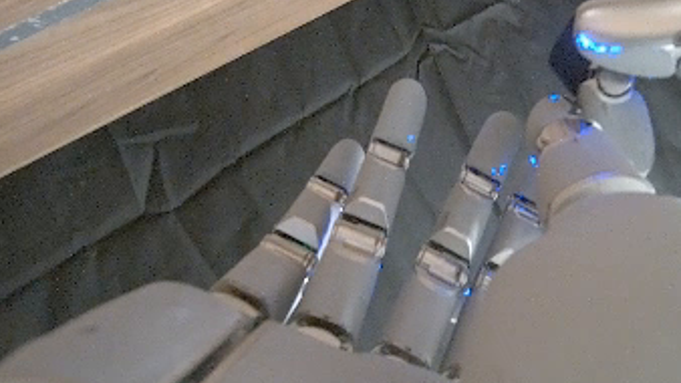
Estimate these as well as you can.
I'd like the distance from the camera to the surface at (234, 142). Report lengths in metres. 0.617
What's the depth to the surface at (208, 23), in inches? 17.0
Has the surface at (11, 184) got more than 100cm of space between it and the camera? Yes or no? no
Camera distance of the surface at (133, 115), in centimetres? 61.0
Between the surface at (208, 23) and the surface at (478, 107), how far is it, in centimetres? 36.1
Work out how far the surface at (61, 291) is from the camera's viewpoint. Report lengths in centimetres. 61.0
